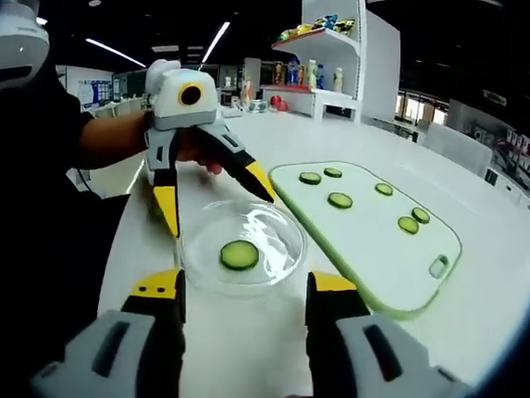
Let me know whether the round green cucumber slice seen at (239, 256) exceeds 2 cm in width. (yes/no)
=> Yes
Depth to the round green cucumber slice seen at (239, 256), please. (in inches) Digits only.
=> 5.9
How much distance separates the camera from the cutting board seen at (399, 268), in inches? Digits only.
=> 4.9
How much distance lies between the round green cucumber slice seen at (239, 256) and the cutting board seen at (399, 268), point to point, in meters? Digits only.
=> 0.148
